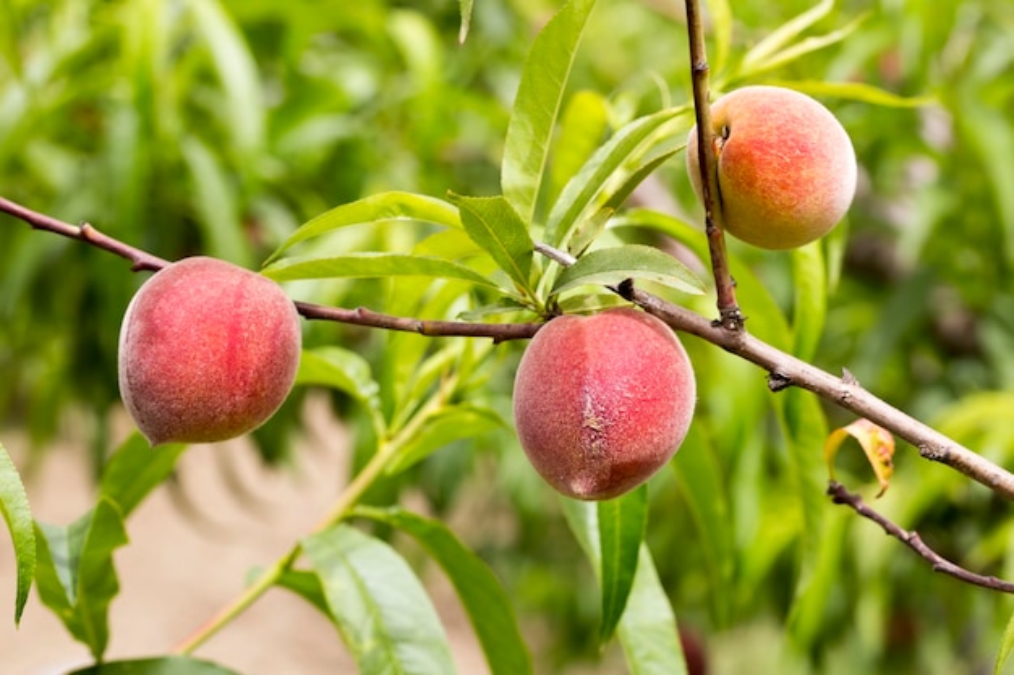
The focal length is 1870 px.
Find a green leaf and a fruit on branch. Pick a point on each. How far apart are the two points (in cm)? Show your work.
Green leaf: at (371, 267), depth ≈ 65.8 cm
Fruit on branch: at (603, 402), depth ≈ 60.4 cm
Gap in the image plane ≈ 9.1 cm
Depth gap = 65.8 − 60.4 = 5.4 cm
Straight-line distance = √(gap in the image plane² + depth gap²) = √(9.1² + 5.4²) = 10.6 cm
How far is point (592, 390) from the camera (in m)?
0.60
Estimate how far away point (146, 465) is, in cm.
83.7
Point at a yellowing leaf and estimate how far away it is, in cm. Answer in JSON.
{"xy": [870, 447], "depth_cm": 69.5}
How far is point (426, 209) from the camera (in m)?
0.69
